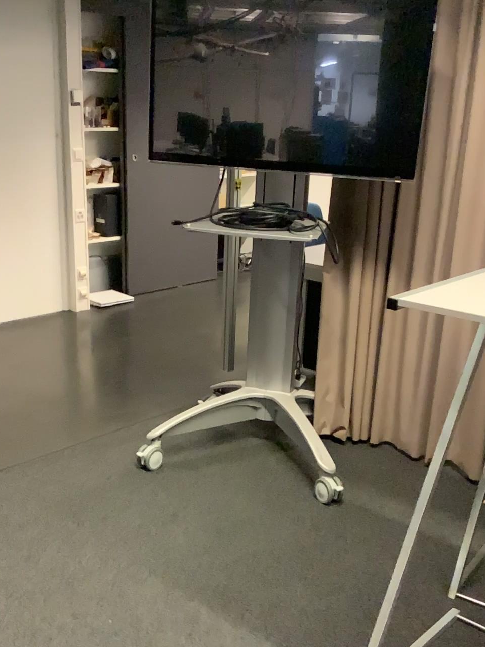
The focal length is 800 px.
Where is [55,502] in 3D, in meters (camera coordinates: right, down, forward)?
(-0.72, 0.69, 3.02)

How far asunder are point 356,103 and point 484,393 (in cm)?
116

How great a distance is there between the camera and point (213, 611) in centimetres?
240

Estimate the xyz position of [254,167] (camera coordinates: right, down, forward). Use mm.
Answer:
(47, -615, 3219)

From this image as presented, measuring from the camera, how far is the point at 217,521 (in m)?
2.95

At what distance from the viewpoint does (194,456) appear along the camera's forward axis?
3.47 meters

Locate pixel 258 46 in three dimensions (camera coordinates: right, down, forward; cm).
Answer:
(6, -105, 312)

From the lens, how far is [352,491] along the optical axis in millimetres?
3261

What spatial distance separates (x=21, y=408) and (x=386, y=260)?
74.8 inches

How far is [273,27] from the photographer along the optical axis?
3088 mm

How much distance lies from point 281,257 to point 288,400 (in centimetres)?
62

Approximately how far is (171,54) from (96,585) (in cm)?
206

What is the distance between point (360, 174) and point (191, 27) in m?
0.88

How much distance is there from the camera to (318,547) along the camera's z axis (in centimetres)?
281

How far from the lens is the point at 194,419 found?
3505 millimetres

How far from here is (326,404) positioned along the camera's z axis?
3718mm

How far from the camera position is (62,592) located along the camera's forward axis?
245 cm
